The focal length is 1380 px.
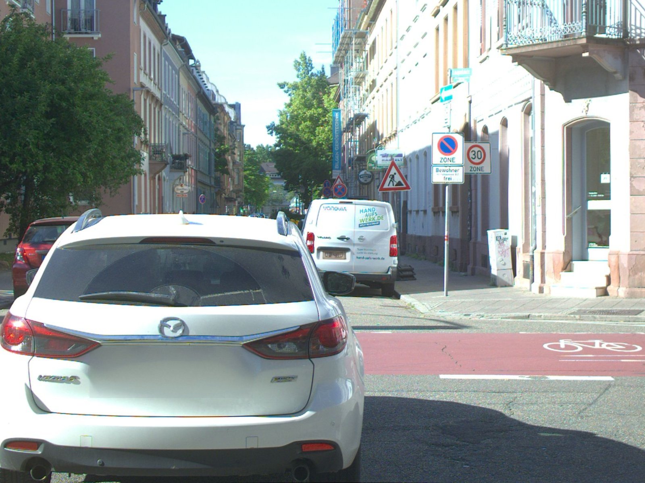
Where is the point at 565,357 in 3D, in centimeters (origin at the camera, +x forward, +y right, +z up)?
(1369, 241, -114)

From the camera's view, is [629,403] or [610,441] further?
[629,403]

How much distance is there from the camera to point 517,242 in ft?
90.0

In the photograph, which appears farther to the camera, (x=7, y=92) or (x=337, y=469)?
(x=7, y=92)

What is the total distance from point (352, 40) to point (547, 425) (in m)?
66.3

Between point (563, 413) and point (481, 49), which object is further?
point (481, 49)

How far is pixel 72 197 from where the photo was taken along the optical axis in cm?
4484

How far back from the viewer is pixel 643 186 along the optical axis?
2268 cm

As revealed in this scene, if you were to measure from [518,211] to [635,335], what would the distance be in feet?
43.5

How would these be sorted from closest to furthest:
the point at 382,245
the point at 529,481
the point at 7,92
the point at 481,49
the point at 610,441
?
the point at 529,481
the point at 610,441
the point at 382,245
the point at 481,49
the point at 7,92

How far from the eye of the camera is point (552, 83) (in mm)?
24274

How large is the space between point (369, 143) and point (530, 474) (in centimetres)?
6524

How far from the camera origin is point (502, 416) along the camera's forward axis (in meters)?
10.1

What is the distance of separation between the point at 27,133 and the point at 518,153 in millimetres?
13072

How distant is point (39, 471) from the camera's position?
604 centimetres

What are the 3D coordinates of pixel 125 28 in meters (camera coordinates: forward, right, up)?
(62.09, -8.87, 9.52)

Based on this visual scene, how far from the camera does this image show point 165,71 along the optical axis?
76.1 m

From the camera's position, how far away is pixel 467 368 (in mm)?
12768

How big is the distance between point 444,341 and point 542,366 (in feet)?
7.39

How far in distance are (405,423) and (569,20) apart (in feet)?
50.8

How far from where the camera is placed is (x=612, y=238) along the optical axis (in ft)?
84.4

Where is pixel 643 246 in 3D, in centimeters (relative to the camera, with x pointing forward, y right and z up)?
(2271, 528, -8)

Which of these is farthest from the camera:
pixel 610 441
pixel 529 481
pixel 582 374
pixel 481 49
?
pixel 481 49
